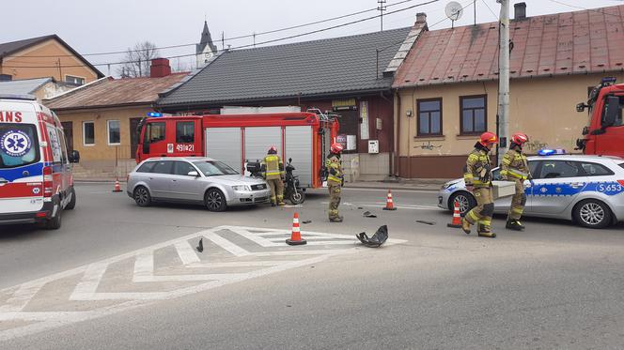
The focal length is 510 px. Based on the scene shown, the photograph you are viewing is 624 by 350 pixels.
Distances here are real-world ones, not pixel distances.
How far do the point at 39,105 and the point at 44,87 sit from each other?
86.9ft

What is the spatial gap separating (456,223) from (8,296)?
7635mm

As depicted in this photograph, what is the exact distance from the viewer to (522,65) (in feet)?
67.1

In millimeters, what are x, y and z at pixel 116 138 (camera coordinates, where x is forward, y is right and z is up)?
(29750, -11413, 2135)

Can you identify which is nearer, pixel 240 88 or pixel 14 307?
pixel 14 307

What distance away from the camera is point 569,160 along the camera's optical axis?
995 centimetres

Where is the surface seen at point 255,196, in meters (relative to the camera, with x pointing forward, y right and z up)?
(12.78, -1.42, -0.54)

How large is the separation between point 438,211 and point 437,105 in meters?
10.6

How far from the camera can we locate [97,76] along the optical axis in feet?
160

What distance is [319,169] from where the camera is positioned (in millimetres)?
15039

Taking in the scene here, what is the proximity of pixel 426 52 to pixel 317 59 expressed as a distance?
19.2 ft

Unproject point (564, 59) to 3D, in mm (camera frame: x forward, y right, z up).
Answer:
(19922, 9842, 4509)

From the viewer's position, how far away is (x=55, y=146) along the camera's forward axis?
1065 cm

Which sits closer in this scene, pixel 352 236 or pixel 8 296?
pixel 8 296

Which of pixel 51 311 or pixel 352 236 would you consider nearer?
pixel 51 311

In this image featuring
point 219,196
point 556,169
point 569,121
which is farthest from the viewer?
point 569,121

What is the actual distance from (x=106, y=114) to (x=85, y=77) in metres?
20.2

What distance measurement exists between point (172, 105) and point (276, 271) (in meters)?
21.9

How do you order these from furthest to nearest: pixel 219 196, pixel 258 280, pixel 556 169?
pixel 219 196 > pixel 556 169 > pixel 258 280

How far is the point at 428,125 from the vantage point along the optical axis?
22.3 metres

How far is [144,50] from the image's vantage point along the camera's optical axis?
64.6m

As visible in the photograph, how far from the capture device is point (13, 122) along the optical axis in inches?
363

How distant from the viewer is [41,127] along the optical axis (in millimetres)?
9461
